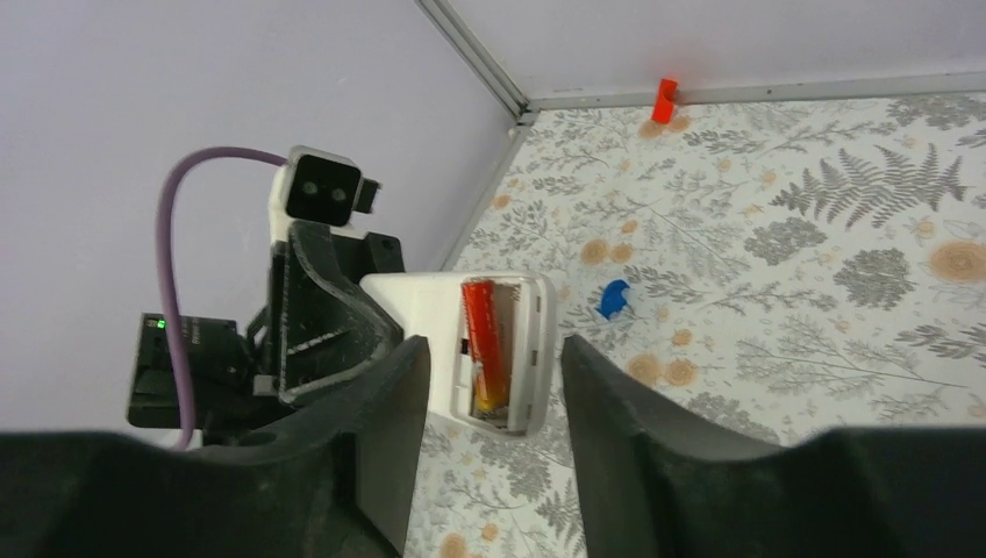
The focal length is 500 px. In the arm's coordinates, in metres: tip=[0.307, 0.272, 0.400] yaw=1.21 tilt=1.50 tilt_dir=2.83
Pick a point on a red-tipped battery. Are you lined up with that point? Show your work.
Red-tipped battery: at (491, 394)
Spot straight below the gripper: (511, 356)
Error right in the image: about -0.012 m
Error up in the image: about -0.008 m
Image right, in the arm's axes = (cos(yaw), sin(yaw)) = (cos(1.21), sin(1.21)) = (0.353, 0.936)
Image up, in the arm's axes = (-sin(yaw), cos(yaw)) = (-0.936, 0.353)
Move = error right * image right + error up * image up = -0.012 * (0.353, 0.936) + (-0.008) * (-0.936, 0.353) = (0.003, -0.014) m
Goal = tip + move = (0.307, 0.272) + (0.003, -0.014) = (0.310, 0.258) m
Distance to move = sqrt(0.003^2 + (-0.014)^2) = 0.014 m
Lined up (within 0.02 m)? 0.014 < 0.02, so yes
